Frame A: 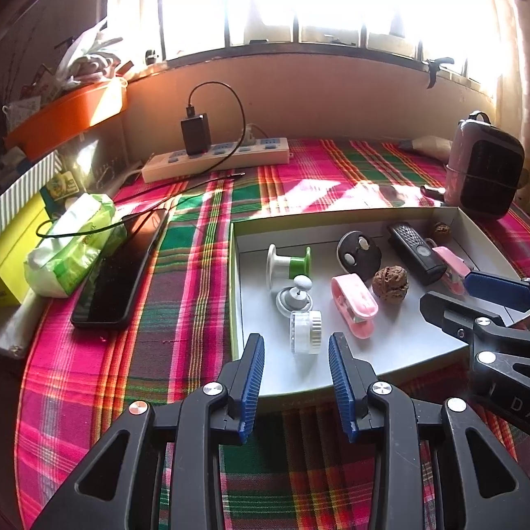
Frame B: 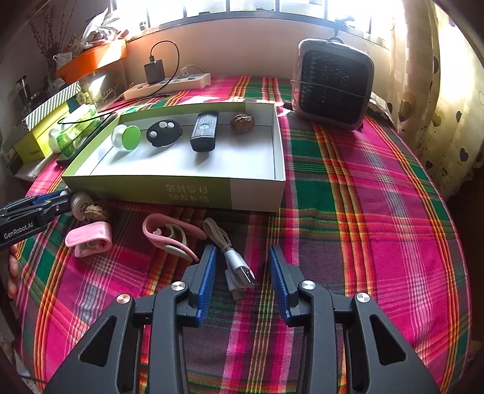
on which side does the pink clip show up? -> Left.
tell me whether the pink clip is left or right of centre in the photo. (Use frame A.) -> Right.
